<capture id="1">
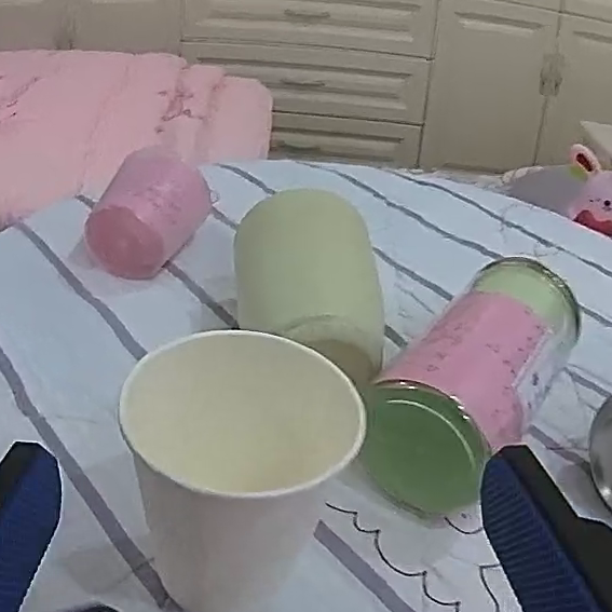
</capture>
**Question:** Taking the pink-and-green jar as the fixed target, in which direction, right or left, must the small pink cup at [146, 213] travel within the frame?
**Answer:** Right

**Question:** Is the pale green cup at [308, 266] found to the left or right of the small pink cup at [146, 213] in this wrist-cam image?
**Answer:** Right

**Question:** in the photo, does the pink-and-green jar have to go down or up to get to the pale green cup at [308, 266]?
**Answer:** Up

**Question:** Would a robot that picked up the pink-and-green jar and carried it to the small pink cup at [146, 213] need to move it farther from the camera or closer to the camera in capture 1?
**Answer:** Farther

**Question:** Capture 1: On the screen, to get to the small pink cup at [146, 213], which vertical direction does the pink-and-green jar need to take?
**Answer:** Up

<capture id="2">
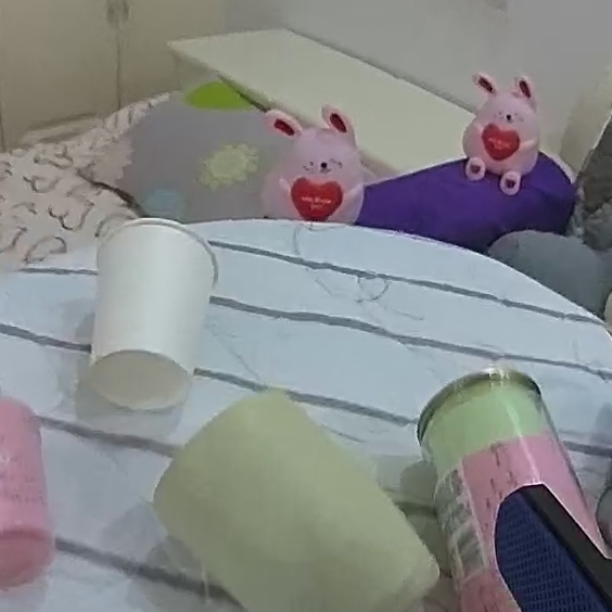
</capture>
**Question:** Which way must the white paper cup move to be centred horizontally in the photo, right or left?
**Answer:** Right

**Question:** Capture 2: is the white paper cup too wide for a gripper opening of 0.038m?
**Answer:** Yes

